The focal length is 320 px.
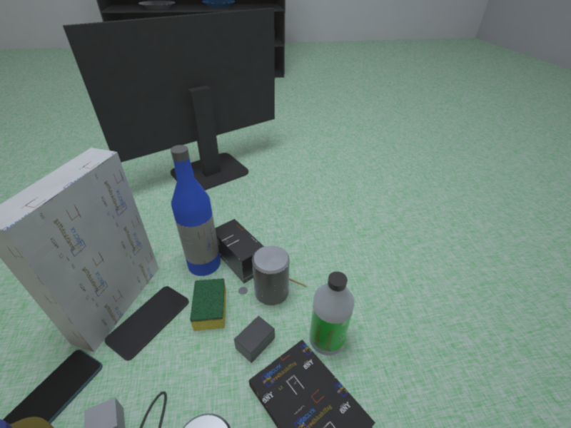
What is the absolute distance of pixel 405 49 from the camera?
2.460m

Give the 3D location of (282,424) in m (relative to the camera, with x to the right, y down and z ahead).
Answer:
(-0.005, 0.317, 0.479)

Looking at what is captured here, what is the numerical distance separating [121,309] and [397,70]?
2055mm

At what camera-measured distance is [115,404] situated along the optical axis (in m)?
0.481

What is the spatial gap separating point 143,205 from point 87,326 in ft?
1.426

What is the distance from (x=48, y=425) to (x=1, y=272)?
1.670 ft

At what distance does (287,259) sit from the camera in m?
0.621

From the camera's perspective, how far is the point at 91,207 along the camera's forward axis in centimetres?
51.6

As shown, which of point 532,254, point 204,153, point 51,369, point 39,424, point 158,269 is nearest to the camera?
point 39,424

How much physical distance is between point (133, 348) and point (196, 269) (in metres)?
0.194

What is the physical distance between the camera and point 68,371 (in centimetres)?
55.0

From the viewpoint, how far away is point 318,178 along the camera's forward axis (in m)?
1.043

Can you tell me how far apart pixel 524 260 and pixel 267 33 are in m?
0.910

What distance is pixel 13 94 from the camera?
1.596 metres

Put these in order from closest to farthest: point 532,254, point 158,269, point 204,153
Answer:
point 158,269 → point 532,254 → point 204,153

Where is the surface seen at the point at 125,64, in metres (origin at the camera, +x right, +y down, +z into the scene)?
(-0.377, -0.352, 0.750)

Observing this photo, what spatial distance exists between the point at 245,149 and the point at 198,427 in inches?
35.89

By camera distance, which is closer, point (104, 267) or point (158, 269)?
point (104, 267)

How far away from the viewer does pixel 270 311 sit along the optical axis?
2.154 feet

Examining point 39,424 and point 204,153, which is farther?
point 204,153

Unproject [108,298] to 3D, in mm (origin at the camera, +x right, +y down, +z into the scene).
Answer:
(-330, 157, 592)

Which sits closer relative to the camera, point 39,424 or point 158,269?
point 39,424

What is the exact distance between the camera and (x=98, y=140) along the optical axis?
122.5 cm
